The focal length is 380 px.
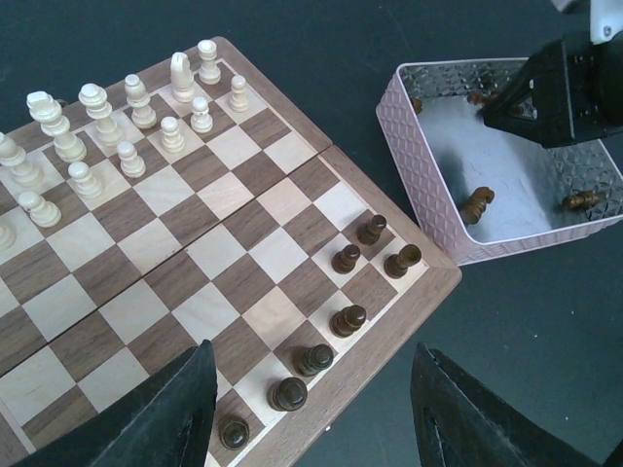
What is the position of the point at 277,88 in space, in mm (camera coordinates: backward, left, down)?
(-351, 33, -136)

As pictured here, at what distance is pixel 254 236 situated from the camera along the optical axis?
10.35 inches

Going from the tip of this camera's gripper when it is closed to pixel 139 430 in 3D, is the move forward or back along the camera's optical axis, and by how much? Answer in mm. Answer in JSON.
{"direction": "back", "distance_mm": 39}

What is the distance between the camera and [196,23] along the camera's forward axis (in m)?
0.364

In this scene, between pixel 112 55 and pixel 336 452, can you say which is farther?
pixel 112 55

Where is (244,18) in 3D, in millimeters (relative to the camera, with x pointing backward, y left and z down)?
(-378, 68, -217)

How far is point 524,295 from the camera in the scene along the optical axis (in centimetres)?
31.4

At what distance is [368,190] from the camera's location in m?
0.295

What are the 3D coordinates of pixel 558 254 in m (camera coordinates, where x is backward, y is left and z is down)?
(-0.336, -0.217, 0.016)

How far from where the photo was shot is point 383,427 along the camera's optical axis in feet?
0.832

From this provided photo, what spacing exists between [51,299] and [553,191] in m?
0.417

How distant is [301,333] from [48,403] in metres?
0.144

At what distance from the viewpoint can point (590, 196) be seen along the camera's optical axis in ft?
1.135

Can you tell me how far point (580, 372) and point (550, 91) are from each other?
21.5 centimetres

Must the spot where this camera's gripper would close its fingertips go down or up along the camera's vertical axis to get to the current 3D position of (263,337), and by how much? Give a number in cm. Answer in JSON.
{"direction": "down", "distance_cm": 3.0}

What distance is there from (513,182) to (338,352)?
24.1cm

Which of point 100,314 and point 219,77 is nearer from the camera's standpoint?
point 100,314

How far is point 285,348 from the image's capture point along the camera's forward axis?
9.40 inches

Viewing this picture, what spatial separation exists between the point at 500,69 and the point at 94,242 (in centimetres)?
37.9

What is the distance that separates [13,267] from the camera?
22.7 cm

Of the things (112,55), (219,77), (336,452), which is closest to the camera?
(336,452)

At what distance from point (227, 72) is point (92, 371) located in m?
0.241

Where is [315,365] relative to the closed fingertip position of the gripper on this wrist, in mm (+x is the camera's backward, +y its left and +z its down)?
(-100, -1, 33)

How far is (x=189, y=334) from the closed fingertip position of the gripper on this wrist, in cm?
15.7

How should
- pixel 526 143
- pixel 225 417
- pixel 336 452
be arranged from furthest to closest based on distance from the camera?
pixel 526 143 → pixel 336 452 → pixel 225 417

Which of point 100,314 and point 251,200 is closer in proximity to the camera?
point 100,314

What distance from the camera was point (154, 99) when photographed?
0.292 meters
